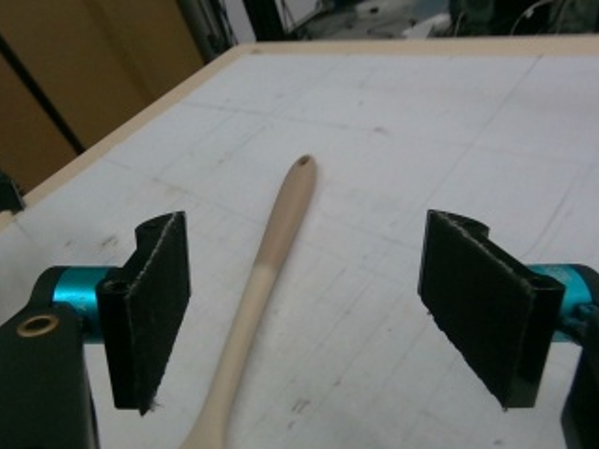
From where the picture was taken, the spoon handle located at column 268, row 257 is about 10.0 inches away.
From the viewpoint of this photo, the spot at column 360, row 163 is 12.5 inches away.
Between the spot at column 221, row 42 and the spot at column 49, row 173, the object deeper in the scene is the spot at column 49, row 173.
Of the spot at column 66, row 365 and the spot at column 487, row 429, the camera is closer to the spot at column 66, row 365.
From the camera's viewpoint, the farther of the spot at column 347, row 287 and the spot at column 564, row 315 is the spot at column 347, row 287.
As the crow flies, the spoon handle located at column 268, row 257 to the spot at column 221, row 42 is 51.3 inches.
